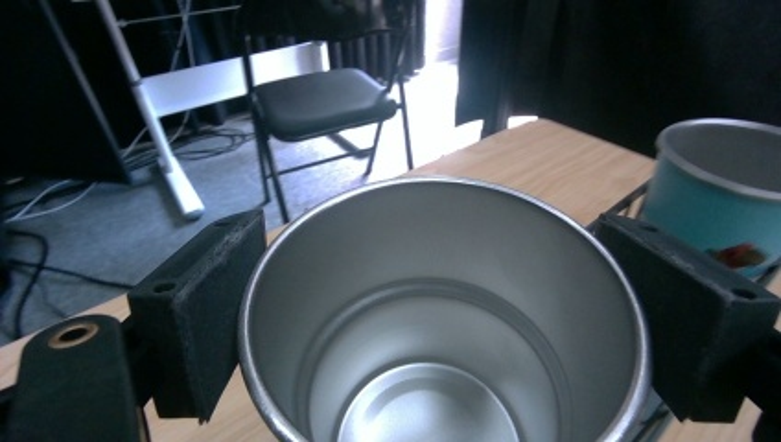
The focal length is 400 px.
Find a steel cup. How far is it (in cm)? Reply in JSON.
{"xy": [442, 312], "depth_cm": 11.0}
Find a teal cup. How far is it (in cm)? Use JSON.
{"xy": [713, 188], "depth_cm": 19.7}
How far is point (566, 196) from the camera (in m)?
0.46
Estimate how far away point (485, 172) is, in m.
0.50
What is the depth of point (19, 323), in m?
1.11
